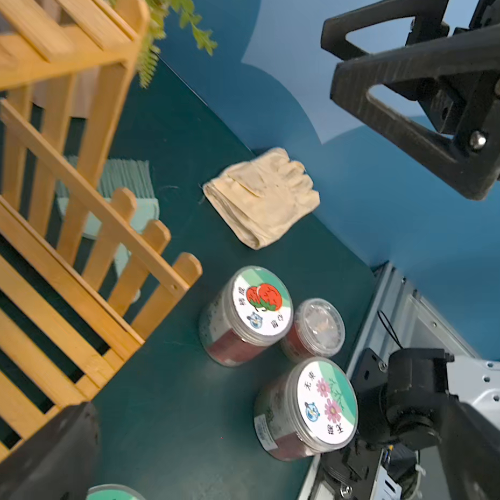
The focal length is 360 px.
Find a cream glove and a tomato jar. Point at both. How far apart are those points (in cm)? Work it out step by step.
Cream glove: pixel (262, 194), depth ≈ 60.4 cm
Tomato jar: pixel (248, 317), depth ≈ 37.5 cm
Gap in the image plane ≈ 12.5 cm
Depth gap = 60.4 - 37.5 = 22.9 cm
Straight-line distance = √(gap in the image plane² + depth gap²) = √(12.5² + 22.9²) = 26.1 cm
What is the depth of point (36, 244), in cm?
36.3
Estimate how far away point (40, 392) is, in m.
0.314
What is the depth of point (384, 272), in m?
0.687
